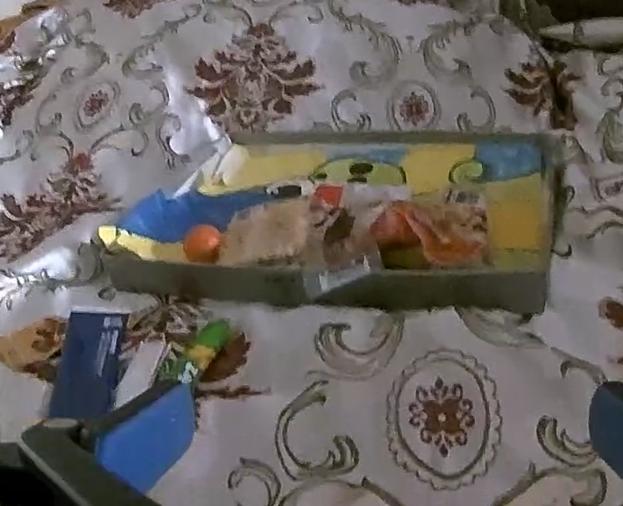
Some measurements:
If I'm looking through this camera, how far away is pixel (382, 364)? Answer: 14.0 inches.
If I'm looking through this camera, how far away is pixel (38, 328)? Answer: 17.1 inches.
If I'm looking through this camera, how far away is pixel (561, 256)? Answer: 16.8 inches.
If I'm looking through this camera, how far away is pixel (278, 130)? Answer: 26.0 inches.
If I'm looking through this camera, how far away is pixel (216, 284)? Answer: 18.2 inches.
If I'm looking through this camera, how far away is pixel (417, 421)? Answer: 12.3 inches.
